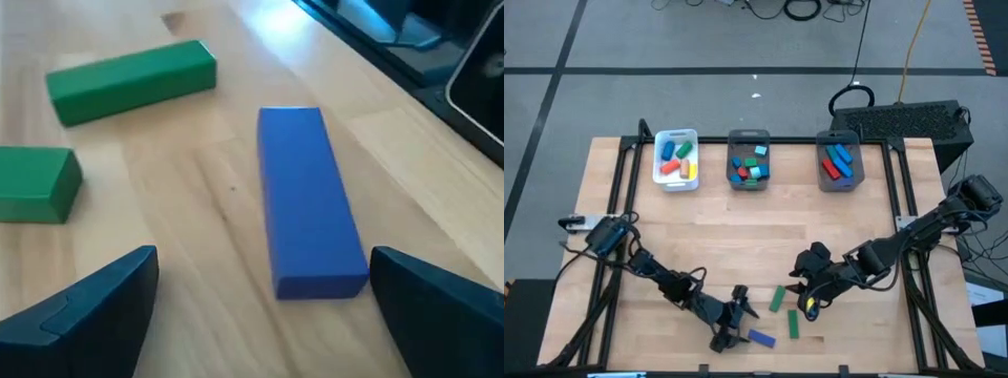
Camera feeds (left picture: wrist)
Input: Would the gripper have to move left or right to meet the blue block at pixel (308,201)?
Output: Right.
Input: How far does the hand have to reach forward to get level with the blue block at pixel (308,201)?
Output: 0.4 inches.
